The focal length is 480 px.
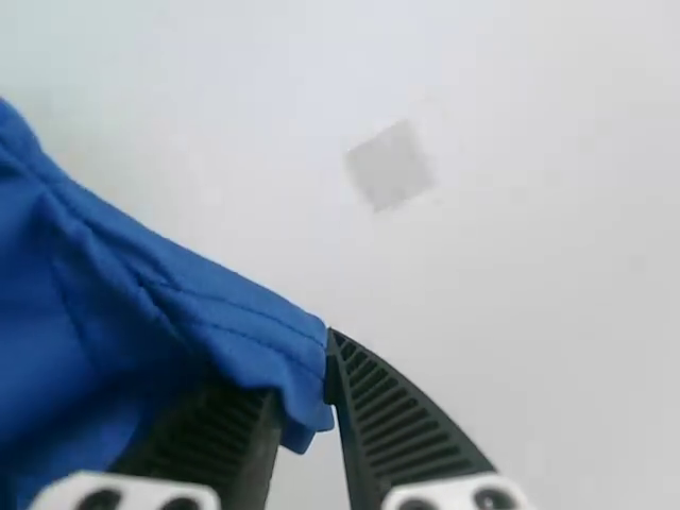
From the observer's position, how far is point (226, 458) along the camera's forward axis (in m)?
0.09

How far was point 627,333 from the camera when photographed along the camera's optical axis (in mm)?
424

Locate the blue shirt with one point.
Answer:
(118, 320)

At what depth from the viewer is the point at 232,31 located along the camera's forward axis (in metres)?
0.41

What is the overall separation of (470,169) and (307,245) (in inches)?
6.22

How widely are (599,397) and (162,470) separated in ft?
1.46

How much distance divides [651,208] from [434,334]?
0.21 meters

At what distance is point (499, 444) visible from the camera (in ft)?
1.46

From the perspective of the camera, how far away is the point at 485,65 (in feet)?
1.35

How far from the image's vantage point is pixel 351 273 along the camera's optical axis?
0.42 meters

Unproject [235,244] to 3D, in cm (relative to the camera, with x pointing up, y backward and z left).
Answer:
(1.0, -43.0, 10.3)

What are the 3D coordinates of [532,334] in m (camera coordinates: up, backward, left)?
(-0.070, -0.430, -0.163)

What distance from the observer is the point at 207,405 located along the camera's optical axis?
97mm

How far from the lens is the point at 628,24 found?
0.40 m

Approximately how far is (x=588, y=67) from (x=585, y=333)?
22.8cm
